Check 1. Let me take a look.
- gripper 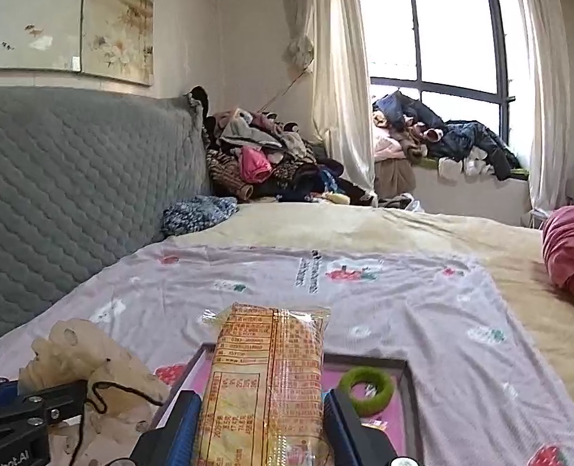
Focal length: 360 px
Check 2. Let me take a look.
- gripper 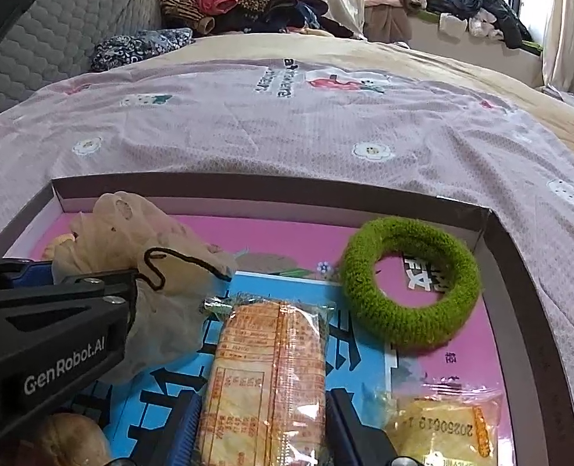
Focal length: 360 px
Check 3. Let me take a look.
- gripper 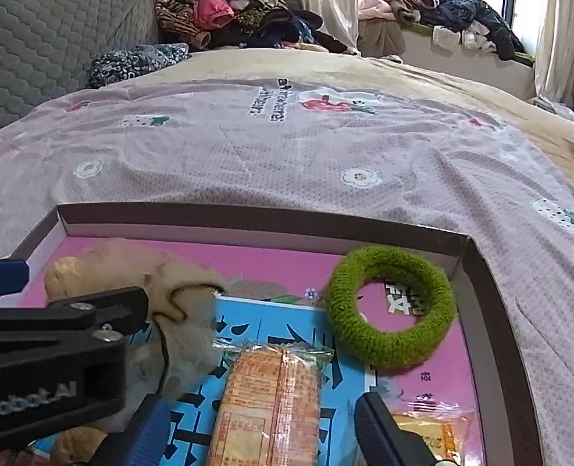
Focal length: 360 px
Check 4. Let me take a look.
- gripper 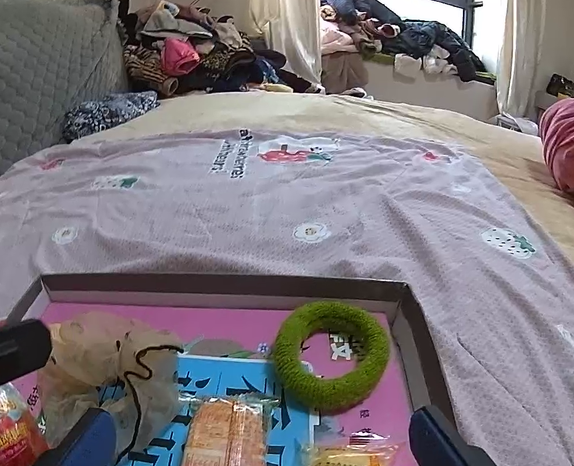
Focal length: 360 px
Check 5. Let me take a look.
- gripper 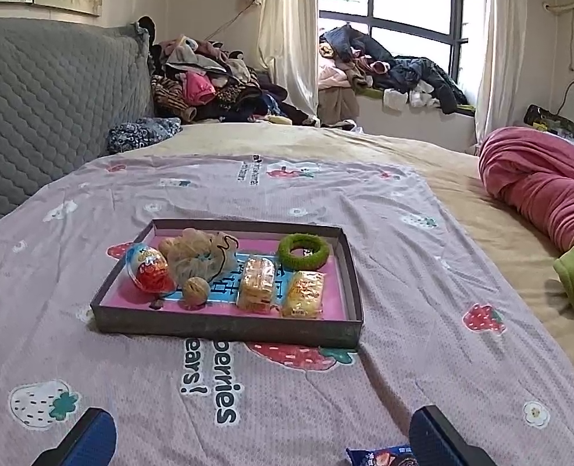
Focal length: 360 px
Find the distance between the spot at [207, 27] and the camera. ~2.40 m
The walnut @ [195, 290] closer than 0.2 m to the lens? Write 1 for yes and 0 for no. 0
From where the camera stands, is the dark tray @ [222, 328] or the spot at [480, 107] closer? the dark tray @ [222, 328]
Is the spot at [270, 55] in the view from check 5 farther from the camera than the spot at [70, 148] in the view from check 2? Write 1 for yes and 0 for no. 1
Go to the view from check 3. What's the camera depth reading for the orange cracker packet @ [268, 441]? ~0.11 m
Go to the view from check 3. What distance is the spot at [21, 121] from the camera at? ~0.52 m
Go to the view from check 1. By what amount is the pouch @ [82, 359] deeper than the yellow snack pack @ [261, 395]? ~0.05 m
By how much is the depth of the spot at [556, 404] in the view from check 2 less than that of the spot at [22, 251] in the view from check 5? 0.39 m
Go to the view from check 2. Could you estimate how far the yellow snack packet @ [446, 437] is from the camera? ~0.09 m
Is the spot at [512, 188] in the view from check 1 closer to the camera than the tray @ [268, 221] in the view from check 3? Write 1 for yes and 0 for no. 0
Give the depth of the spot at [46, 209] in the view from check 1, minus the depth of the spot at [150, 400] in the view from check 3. 0.68 m
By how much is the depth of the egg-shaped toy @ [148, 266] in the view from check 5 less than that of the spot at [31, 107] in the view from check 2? 0.09 m
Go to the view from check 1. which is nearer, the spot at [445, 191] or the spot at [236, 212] the spot at [236, 212]
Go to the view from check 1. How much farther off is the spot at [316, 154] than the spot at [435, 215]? ~0.98 m
